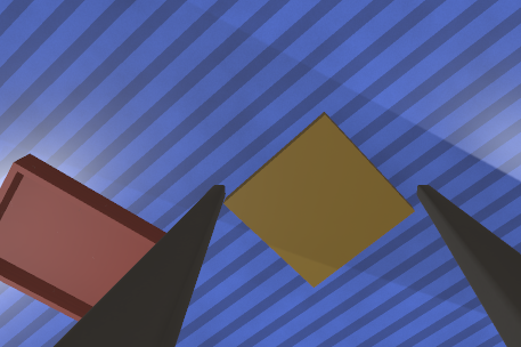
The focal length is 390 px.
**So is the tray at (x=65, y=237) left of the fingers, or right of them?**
left

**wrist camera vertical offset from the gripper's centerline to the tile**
down by 1.8 inches

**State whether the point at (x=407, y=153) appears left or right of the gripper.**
right

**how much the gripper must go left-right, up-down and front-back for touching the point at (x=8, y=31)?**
left by 6.5 inches, up by 2.0 inches, forward by 3.4 inches

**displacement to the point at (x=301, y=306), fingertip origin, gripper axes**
left by 0.2 inches, down by 5.1 inches, forward by 3.2 inches

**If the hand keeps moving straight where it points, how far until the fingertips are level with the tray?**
around 3.2 inches

